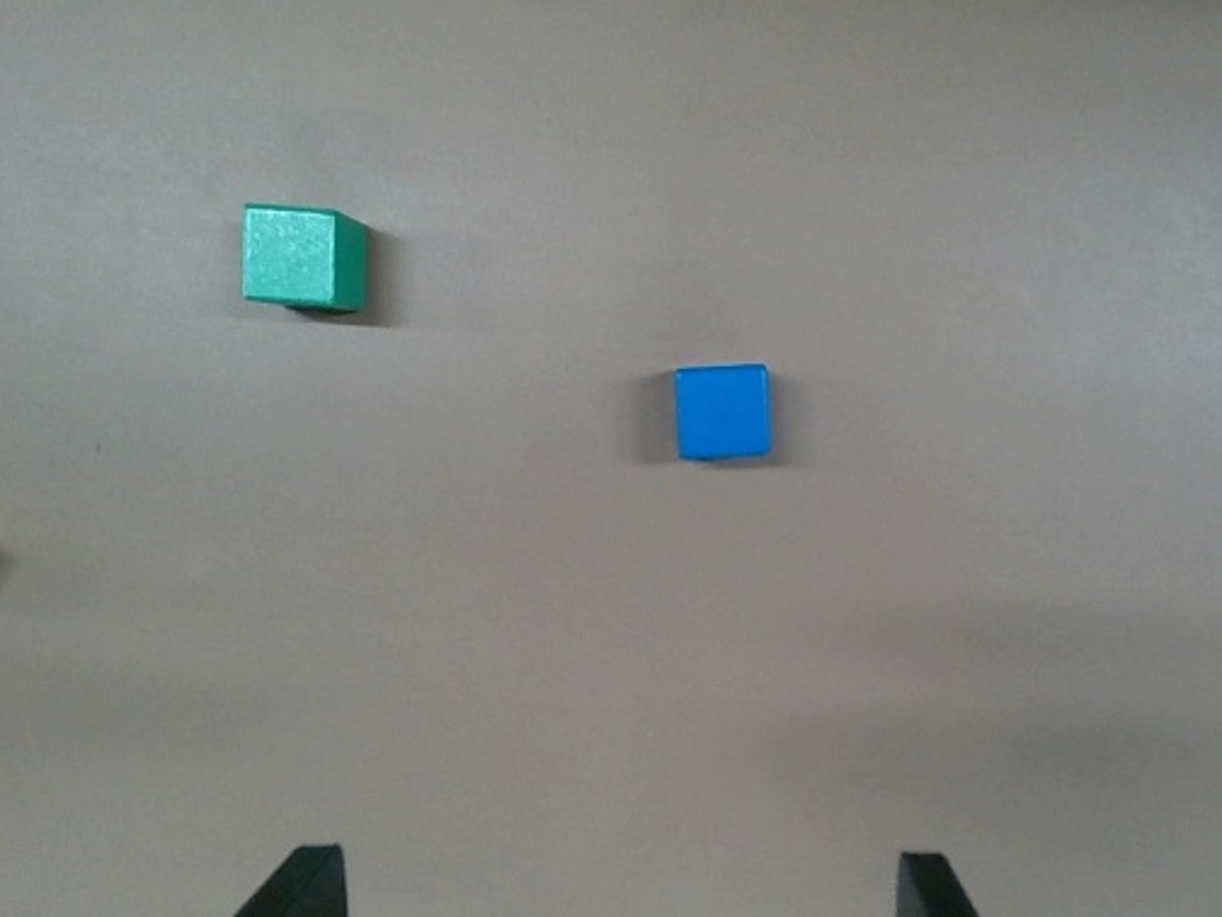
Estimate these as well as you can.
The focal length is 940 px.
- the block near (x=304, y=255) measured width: 6.1 cm
